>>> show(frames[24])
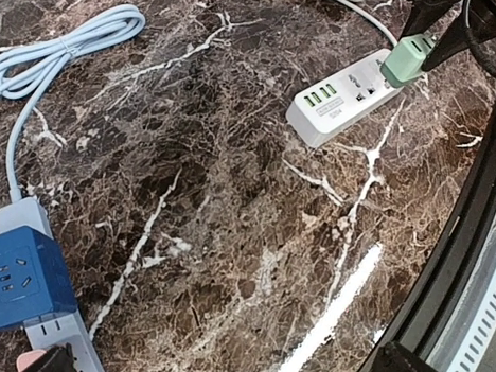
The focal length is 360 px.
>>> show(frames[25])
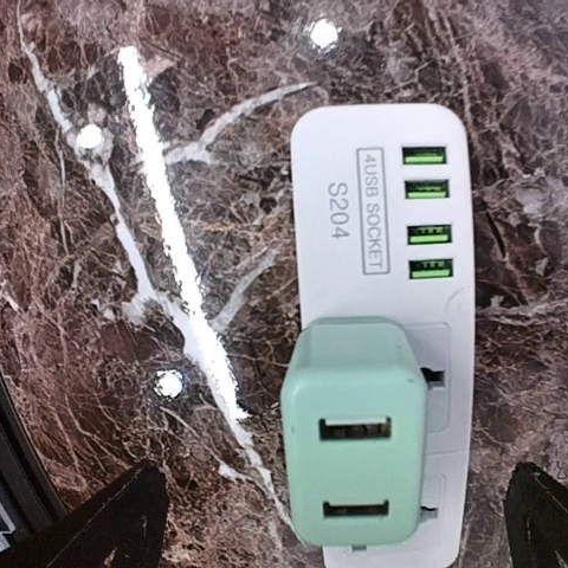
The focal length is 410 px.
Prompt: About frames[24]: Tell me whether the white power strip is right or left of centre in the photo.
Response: right

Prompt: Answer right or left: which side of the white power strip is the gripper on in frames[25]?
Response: left

